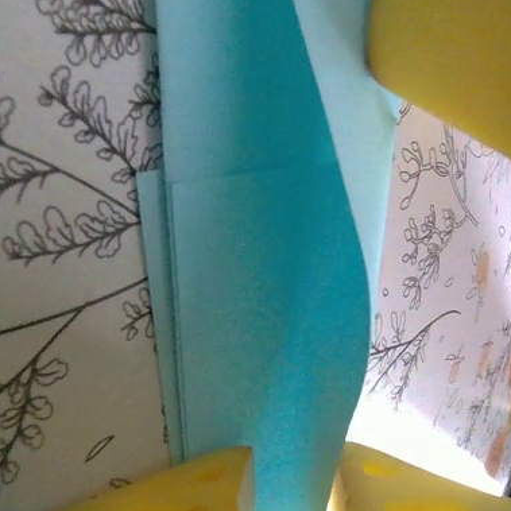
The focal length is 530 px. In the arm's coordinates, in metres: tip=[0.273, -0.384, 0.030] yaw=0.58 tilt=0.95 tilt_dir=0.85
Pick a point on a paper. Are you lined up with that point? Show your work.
Paper: pixel (264, 290)
Spot straight below the gripper: (272, 460)
Offset right in the picture: about 0.000 m
Offset up in the picture: about 0.032 m
Picture right, in the arm's axes = (cos(yaw), sin(yaw)) = (cos(0.58), sin(0.58)) = (0.836, 0.548)
Picture up, in the arm's axes = (-sin(yaw), cos(yaw)) = (-0.548, 0.836)
Move = offset right * picture right + offset up * picture up = 0.000 * (0.836, 0.548) + 0.032 * (-0.548, 0.836) = (-0.018, 0.027) m
New position = tip + move = (0.273, -0.384) + (-0.018, 0.027) = (0.255, -0.357) m
Length of the move = sqrt((-0.018)^2 + 0.027^2) = 0.032 m
Lined up (within 0.02 m)? 0.032 >= 0.02, so no
